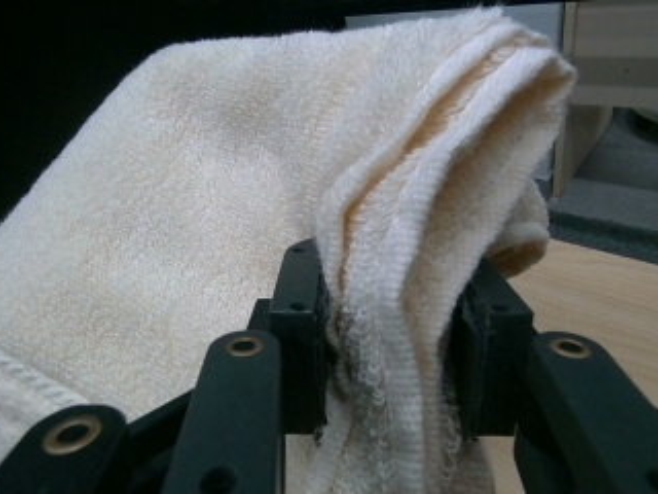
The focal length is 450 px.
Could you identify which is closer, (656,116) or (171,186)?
(171,186)

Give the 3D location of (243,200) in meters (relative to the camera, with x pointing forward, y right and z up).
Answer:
(0.105, -0.020, 0.011)

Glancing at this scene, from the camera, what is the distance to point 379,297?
2.86 inches

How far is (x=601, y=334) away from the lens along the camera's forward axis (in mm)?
357

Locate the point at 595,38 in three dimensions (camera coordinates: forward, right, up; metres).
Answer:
(1.125, 0.687, 0.538)

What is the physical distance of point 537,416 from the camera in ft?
0.221

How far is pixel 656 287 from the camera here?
380 millimetres

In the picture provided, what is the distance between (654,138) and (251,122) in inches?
75.60

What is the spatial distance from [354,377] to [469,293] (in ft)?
0.083

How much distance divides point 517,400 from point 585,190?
159.4cm

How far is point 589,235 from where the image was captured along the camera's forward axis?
130.7 centimetres

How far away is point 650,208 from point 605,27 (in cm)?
54.8

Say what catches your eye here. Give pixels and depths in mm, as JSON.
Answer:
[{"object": "layered hem", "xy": [399, 258], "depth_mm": 73}]

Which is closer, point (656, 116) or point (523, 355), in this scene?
point (523, 355)

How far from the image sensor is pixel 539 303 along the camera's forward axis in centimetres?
39.6

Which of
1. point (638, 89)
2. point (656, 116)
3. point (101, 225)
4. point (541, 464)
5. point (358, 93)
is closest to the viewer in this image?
point (541, 464)

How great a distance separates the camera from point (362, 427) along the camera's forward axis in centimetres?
7.6

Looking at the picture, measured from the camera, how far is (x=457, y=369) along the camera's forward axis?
0.265 ft
